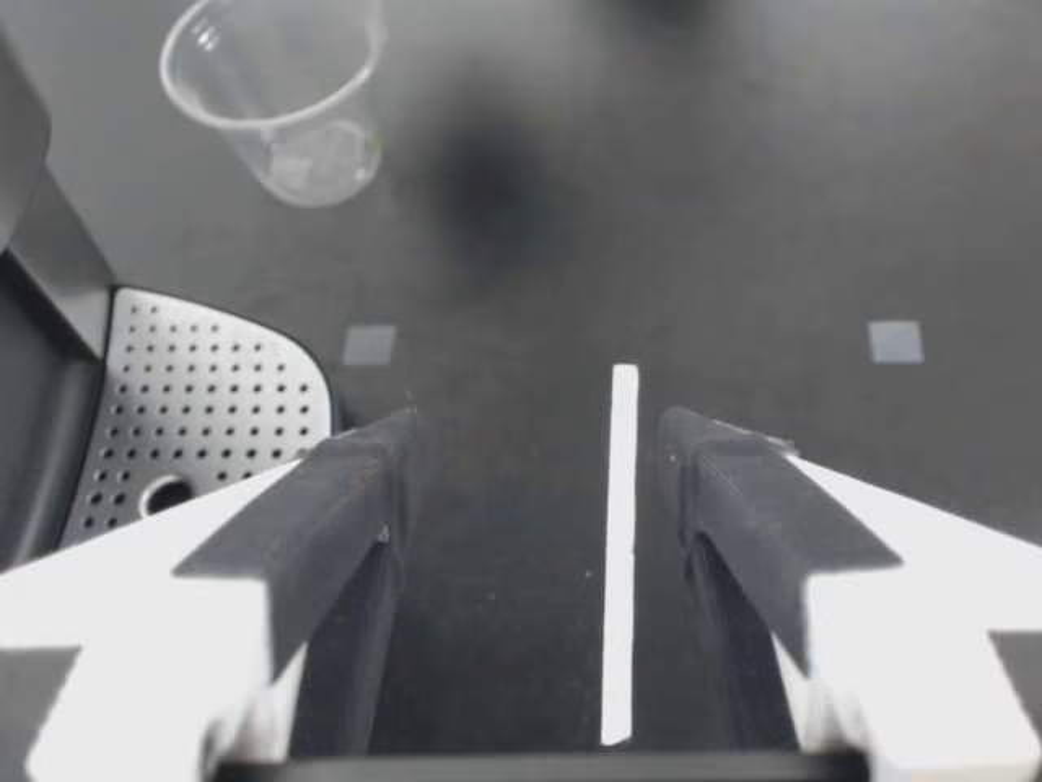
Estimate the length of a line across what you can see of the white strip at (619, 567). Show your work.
Physical size ~ 14.4 cm
Opposite edges: (615, 743), (625, 366)
Size in pixels = sqrt((625 - 615)**2 + (743 - 366)**2) = 377 px
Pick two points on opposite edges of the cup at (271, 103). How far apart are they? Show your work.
Physical size ~ 7.5 cm
Opposite edges: (173, 103), (368, 103)
Size in pixels = 368 - 173 = 195 px
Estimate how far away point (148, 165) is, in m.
0.491
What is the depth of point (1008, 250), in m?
0.424
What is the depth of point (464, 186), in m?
0.467
